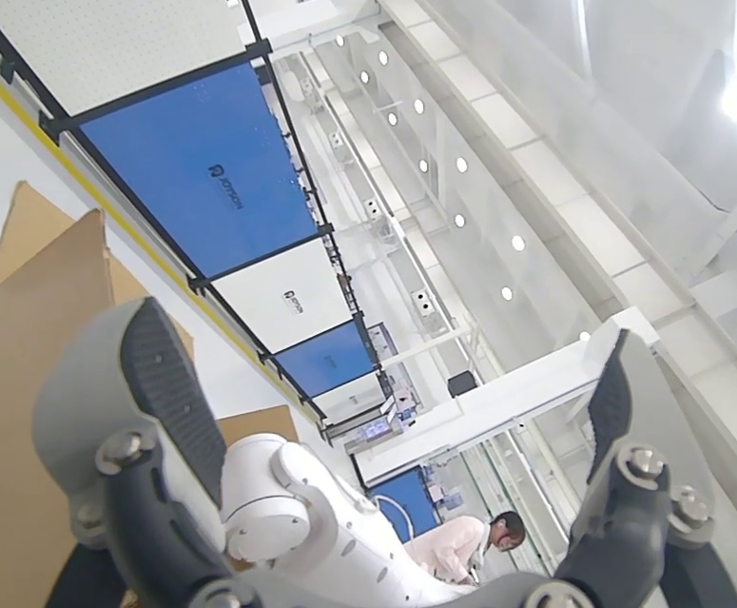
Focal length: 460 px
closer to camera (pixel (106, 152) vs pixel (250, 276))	Pixel (106, 152).
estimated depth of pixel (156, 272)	286cm.
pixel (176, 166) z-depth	265cm.
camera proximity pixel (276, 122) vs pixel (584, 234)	Pixel (276, 122).
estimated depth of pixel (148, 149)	251cm.
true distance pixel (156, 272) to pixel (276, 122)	118cm.
